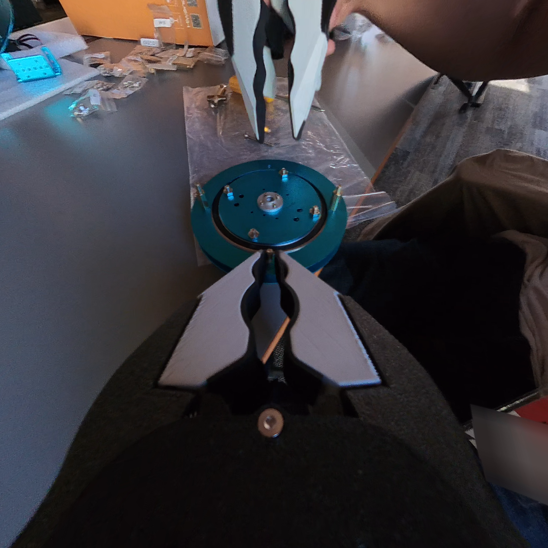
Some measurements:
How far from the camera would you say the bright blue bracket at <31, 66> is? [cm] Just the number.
32.2
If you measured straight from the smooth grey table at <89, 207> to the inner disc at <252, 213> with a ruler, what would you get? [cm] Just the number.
16.2
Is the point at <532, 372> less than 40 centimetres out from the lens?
yes
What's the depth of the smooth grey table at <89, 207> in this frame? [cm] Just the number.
21.4
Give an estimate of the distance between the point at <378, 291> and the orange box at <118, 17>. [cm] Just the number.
64.3
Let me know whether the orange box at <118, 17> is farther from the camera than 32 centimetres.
yes
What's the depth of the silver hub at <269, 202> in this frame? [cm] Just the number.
17.6
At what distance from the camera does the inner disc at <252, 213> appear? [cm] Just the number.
17.4
